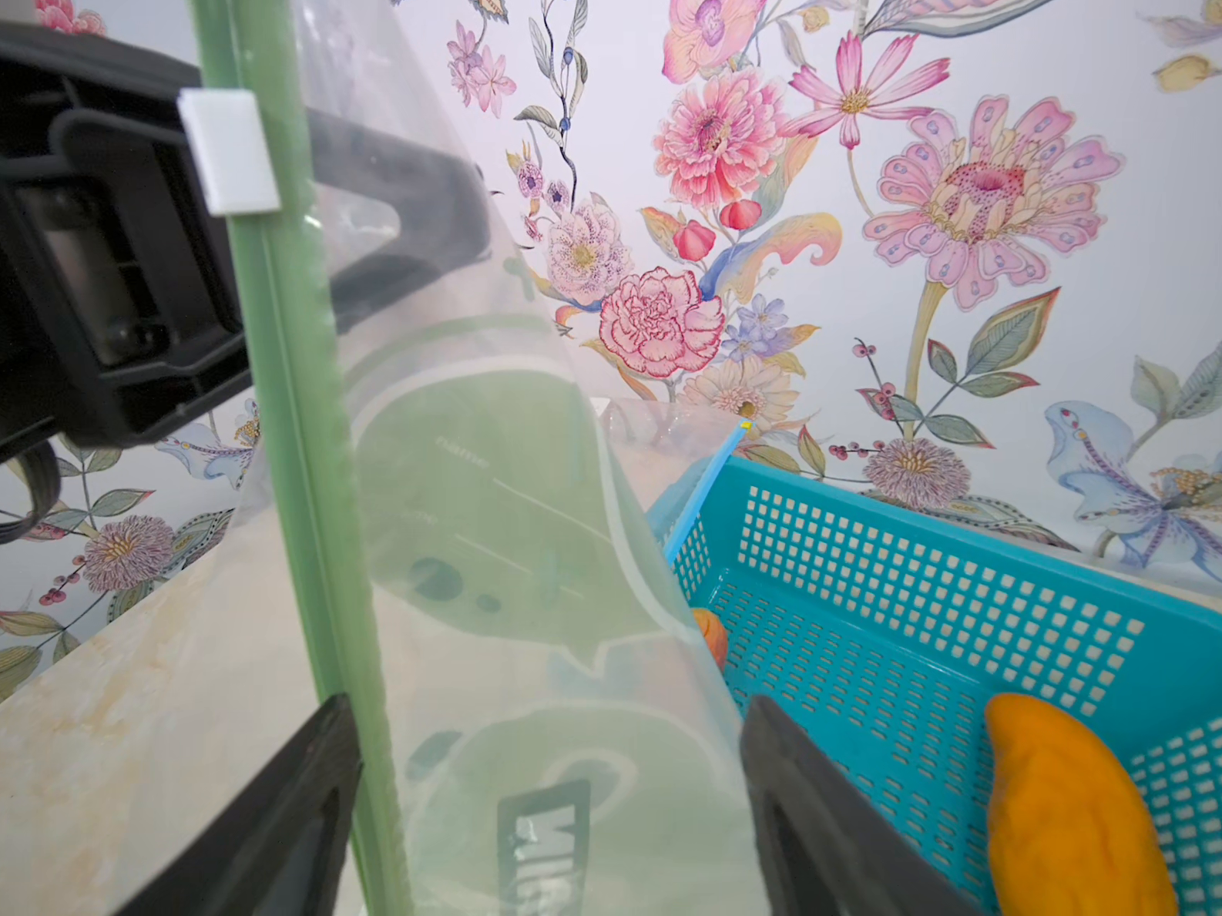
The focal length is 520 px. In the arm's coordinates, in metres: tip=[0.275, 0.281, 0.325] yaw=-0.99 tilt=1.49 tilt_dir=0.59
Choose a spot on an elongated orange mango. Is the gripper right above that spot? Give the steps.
Elongated orange mango: at (1066, 802)
Going straight down, the gripper lands: below the image
Gap right in the image ≈ 0.245 m
Gap up in the image ≈ 0.091 m
Image right, in the arm's axes = (cos(yaw), sin(yaw)) = (cos(-0.99), sin(-0.99)) = (0.549, -0.836)
Image up, in the arm's axes = (-sin(yaw), cos(yaw)) = (0.836, 0.549)
Move = gap right × image right + gap up × image up = 0.245 × (0.549, -0.836) + 0.091 × (0.836, 0.549) = (0.211, -0.155) m
Target = tip + move = (0.275, 0.281) + (0.211, -0.155) = (0.486, 0.126) m
Distance to move = √(0.211² + (-0.155)²) = 0.262 m
Lined up (within 0.02 m)? 0.262 ≥ 0.02, so no
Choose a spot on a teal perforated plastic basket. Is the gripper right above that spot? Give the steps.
Teal perforated plastic basket: at (955, 571)
Going straight down, the gripper lands: below the image
Gap right in the image ≈ 0.267 m
Gap up in the image ≈ 0.227 m
Image right, in the arm's axes = (cos(yaw), sin(yaw)) = (cos(-0.99), sin(-0.99)) = (0.549, -0.836)
Image up, in the arm's axes = (-sin(yaw), cos(yaw)) = (0.836, 0.549)
Move = gap right × image right + gap up × image up = 0.267 × (0.549, -0.836) + 0.227 × (0.836, 0.549) = (0.336, -0.099) m
Target = tip + move = (0.275, 0.281) + (0.336, -0.099) = (0.611, 0.182) m
Distance to move = √(0.336² + (-0.099)²) = 0.350 m
Lined up (within 0.02 m)? 0.350 ≥ 0.02, so no
